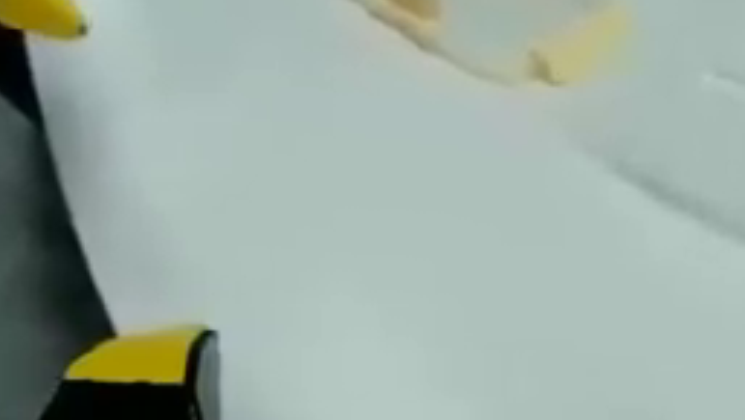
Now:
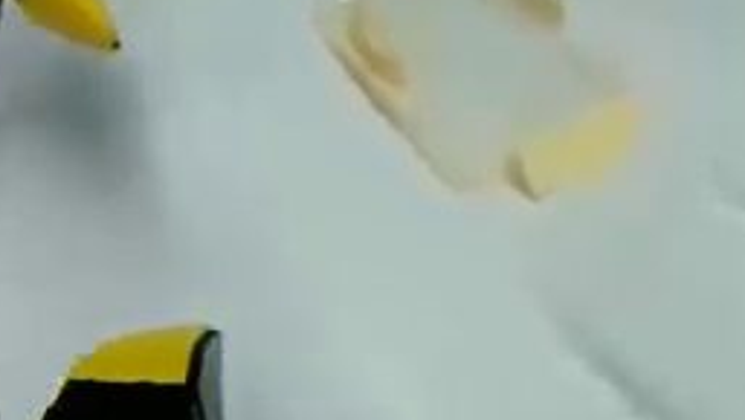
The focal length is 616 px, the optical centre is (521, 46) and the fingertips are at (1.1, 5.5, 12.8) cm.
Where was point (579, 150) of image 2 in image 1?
[587, 49]
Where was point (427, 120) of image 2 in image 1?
[455, 39]
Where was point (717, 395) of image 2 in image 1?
out of view
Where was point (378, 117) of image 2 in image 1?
[409, 44]
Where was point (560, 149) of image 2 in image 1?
[571, 49]
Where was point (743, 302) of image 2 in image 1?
out of view
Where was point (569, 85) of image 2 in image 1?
[567, 6]
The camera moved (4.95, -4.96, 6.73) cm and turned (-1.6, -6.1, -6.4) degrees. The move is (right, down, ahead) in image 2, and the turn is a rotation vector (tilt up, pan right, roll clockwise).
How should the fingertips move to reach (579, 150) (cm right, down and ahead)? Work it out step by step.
Same point in image 1: (587, 49)
Lens distortion: small
With the camera's turn undone = (587, 49) rotated by (1.6, 6.1, 6.4) degrees = (654, 43)
Shift in y = 43 - 150 = -107 px
Pixels from centre = 43 - 46 = -3 px
Depth = (focal length * move down - pixels from centre * move ahead) / shift = (616 * (-4.96) - (-3) * 6.73) / (-107) = (-3055.36 - (-20.19)) / (-107) = -3035.17 / (-107) = 28.4 cm
Right of the camera = (x - centre x) * depth / focal length = (579 - 521) * 28.4 / 616 = 2.7 cm
Down from the camera = (y - centre y) * depth / focal length = (150 - 46) * 28.4 / 616 = 4.8 cm
Offset = (right, down, depth) - fingertips = (2.7, 4.8, 28.4) - (1.1, 5.5, 12.8) = (1.6, -0.7, 15.6) cm
Would the fingertips close on that exact spot? no
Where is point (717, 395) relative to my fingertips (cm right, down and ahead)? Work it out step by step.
Same point in image 1: out of view, so can't triangulate
Depth by eye ~ 18.4 cm
Right of the camera ~ 6.9 cm
Down from the camera ~ 12.3 cm
Offset = (right, down, depth) - fingertips = (6.9, 12.3, 18.4) - (1.1, 5.5, 12.8) = (5.8, 6.8, 5.6) cm
Would the fingertips close on that exact spot? no
